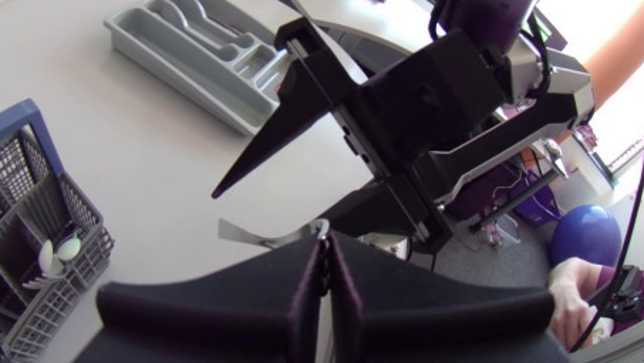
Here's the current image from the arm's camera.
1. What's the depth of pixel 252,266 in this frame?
Roughly 69 mm.
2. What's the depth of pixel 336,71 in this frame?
Roughly 167 mm.
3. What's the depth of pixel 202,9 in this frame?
Roughly 582 mm.
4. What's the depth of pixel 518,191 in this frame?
Roughly 2006 mm.
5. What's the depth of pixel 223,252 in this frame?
Roughly 394 mm.
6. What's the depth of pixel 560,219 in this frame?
Roughly 2351 mm.
